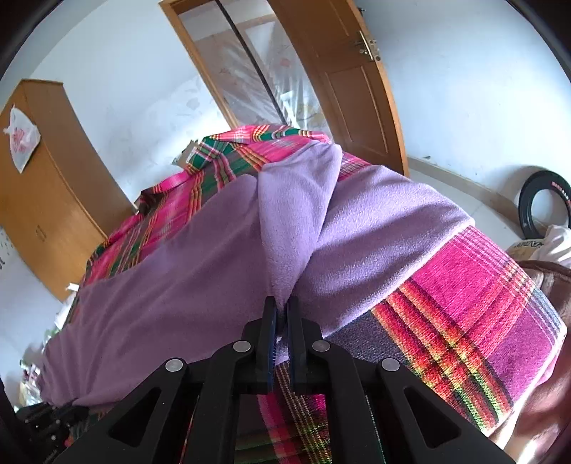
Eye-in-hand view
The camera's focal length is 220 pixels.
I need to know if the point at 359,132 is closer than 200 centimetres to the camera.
Yes
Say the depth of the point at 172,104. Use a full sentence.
The z-distance from the camera to the point at 172,104 is 115 centimetres.
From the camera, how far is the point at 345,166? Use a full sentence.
The camera sees the point at 345,166 at a depth of 24 centimetres.
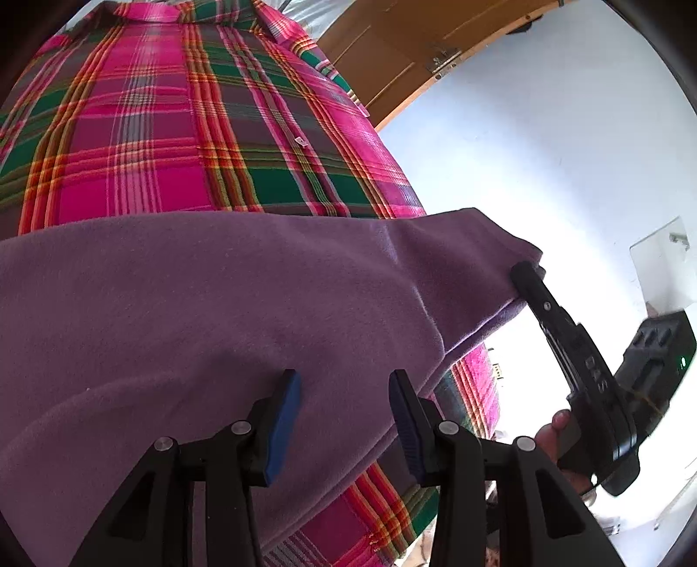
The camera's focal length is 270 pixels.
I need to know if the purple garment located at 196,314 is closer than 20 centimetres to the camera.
Yes
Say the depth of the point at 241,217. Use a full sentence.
The z-distance from the camera to the point at 241,217 is 13 centimetres.
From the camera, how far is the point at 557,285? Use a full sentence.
The camera sees the point at 557,285 at a depth of 95 centimetres.
